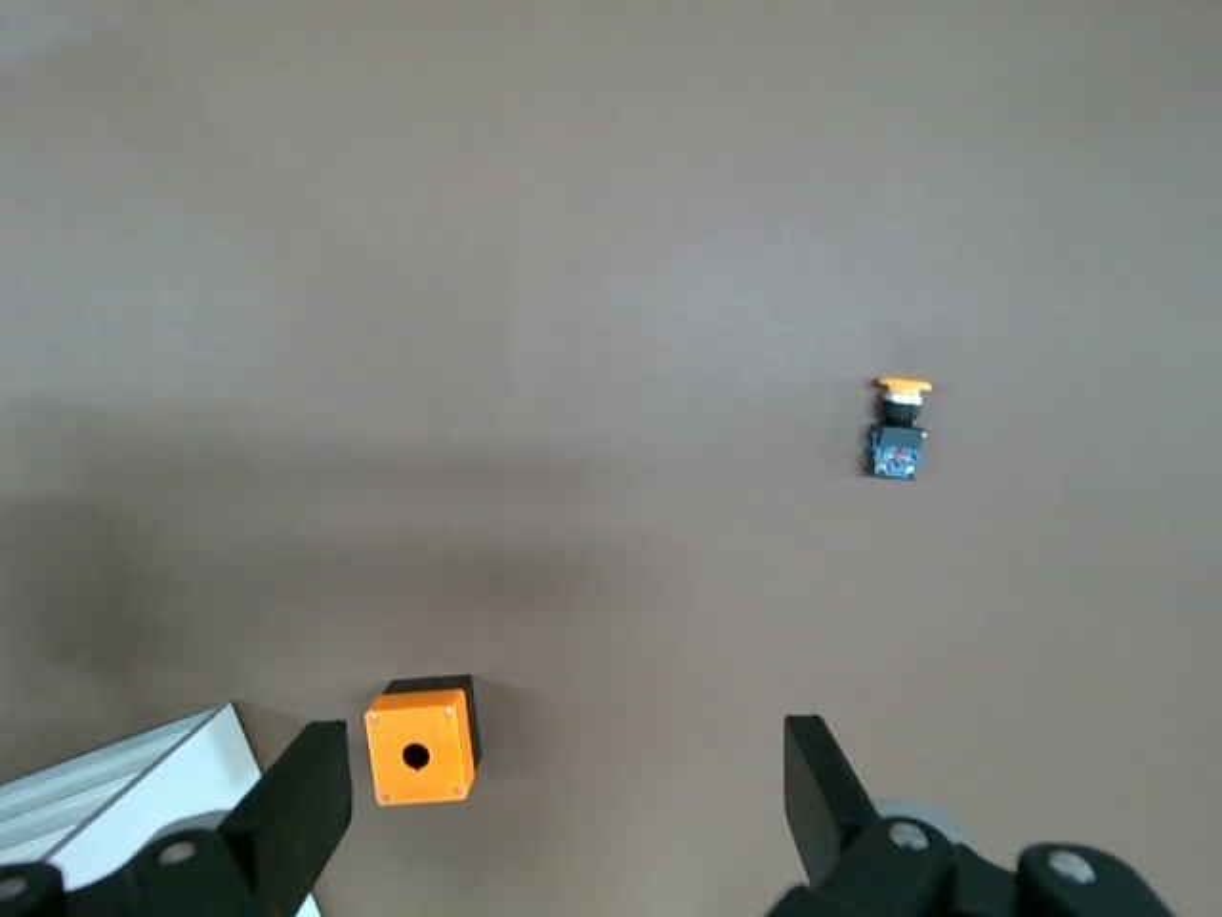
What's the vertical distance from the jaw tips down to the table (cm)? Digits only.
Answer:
44.2
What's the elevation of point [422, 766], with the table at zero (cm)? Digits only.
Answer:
6.1
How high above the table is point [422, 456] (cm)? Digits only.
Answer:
0.0
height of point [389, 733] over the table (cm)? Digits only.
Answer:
6.2
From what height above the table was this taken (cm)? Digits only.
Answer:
59.7
